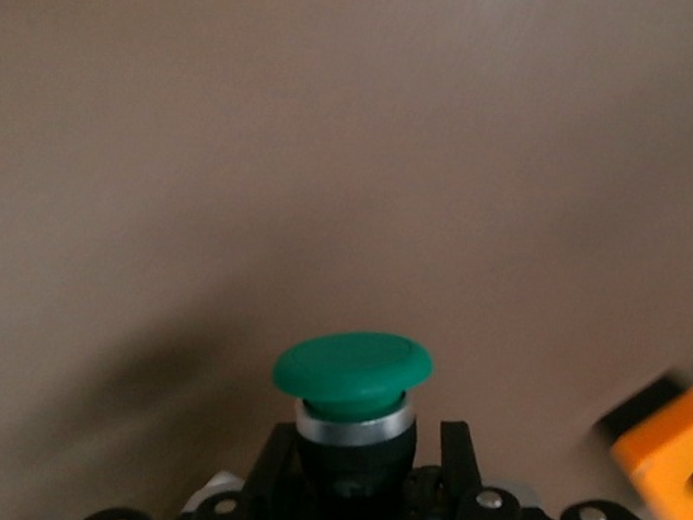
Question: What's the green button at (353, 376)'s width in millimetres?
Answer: 36 millimeters.

